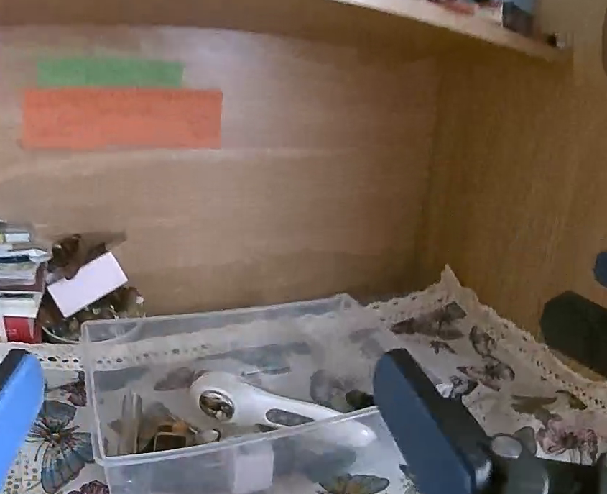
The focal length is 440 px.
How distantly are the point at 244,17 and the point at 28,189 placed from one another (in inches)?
10.54

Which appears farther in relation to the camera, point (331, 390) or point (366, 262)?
point (366, 262)

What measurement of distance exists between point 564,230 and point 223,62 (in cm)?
41.0

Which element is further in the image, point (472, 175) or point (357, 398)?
point (472, 175)

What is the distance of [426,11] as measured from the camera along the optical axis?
0.276 meters

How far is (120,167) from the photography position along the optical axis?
1.361ft

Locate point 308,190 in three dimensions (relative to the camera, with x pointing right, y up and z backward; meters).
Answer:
(0.007, 0.068, -0.532)

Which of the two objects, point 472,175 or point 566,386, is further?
point 472,175

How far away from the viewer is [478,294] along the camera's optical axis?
0.544 meters

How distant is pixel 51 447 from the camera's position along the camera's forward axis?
0.266m

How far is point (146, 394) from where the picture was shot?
0.357 meters

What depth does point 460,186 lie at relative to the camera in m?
0.563

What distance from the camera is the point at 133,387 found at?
362mm

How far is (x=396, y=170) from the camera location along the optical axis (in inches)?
23.10

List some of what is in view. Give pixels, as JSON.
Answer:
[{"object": "clear plastic bin", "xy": [181, 477]}]

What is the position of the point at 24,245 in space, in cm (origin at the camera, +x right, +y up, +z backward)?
(-23.3, 0.0, -31.9)

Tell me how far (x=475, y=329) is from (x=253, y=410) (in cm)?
33.2
